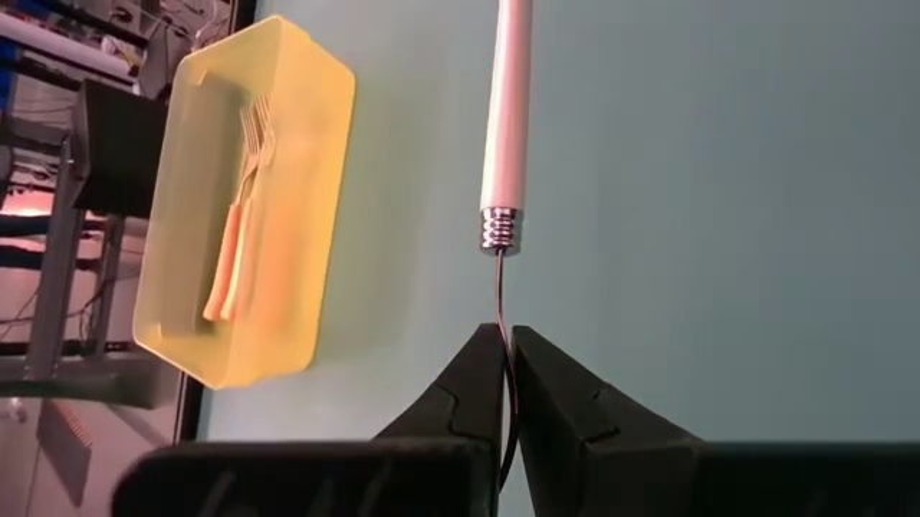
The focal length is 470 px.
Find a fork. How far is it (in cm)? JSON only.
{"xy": [222, 287], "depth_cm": 41.9}
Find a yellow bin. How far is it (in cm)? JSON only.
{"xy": [193, 198], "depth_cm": 42.1}
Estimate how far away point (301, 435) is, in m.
0.339
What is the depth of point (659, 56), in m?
0.212
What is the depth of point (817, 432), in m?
0.160
